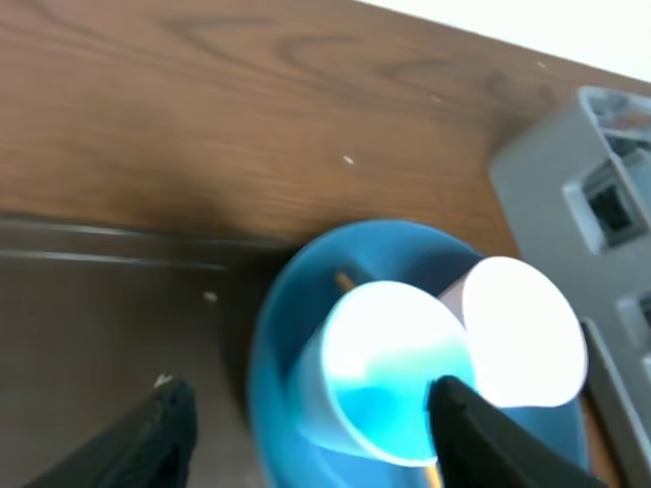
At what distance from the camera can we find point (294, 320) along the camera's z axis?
0.256 m

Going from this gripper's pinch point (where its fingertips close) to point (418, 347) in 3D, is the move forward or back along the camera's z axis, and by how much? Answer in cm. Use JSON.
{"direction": "forward", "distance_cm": 12.3}

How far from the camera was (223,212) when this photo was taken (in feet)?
0.949

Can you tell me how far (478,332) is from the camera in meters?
0.211

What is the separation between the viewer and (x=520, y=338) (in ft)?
0.728

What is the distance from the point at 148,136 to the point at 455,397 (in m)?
0.273

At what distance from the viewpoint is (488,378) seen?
205 mm

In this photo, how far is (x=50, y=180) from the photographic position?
253mm

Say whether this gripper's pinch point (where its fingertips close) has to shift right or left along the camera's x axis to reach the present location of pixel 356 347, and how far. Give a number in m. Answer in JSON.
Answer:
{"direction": "right", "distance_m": 0.021}

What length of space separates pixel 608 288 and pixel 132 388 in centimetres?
31.9

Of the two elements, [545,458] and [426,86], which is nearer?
[545,458]

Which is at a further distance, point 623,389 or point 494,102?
point 494,102

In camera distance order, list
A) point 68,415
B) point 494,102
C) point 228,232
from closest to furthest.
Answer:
point 68,415 < point 228,232 < point 494,102

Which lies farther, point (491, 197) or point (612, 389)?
point (491, 197)

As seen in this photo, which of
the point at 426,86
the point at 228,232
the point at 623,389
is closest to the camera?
the point at 228,232

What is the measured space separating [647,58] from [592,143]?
440 mm

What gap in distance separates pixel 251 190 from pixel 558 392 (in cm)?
21.7

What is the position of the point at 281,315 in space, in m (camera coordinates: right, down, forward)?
(-0.024, 0.038, 0.237)

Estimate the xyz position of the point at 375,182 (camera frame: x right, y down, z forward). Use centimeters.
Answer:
(3.9, -5.0, 35.7)

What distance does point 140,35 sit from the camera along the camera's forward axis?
0.327m

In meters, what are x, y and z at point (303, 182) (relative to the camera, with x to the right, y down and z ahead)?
(-0.017, -0.046, 0.327)

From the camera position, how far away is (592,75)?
0.612 meters

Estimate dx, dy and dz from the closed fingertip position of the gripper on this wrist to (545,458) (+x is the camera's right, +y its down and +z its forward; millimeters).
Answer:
(36, -4, -33)

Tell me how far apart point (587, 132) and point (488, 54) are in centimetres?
23.4

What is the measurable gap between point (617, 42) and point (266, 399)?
659 millimetres

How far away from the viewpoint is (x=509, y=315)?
0.739 ft

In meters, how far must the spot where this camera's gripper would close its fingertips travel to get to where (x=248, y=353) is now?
0.166
